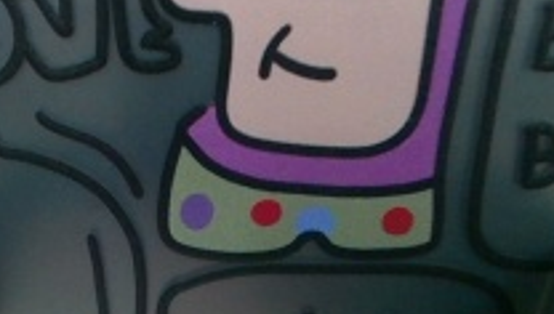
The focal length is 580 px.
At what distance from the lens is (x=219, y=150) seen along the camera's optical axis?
62 mm

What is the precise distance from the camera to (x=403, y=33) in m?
0.060

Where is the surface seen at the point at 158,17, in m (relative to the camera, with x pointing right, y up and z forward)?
(-0.012, 0.014, 0.056)

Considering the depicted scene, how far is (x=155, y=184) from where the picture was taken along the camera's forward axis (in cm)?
6.3

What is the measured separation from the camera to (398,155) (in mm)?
65

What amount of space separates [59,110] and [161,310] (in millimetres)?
28

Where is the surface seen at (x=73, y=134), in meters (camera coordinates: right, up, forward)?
(-0.022, 0.002, 0.059)

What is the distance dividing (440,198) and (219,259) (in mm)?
25

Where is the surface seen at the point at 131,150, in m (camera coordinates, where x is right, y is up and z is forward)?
(-0.016, 0.001, 0.061)

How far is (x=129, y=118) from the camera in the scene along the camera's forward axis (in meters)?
0.060

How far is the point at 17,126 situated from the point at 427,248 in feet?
0.157

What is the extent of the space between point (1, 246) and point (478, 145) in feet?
0.181

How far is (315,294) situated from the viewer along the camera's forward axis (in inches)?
2.78

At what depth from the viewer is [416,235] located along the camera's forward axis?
69 mm

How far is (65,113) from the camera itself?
0.058 m

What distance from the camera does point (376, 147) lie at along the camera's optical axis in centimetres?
6.4

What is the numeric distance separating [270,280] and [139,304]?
0.64 inches
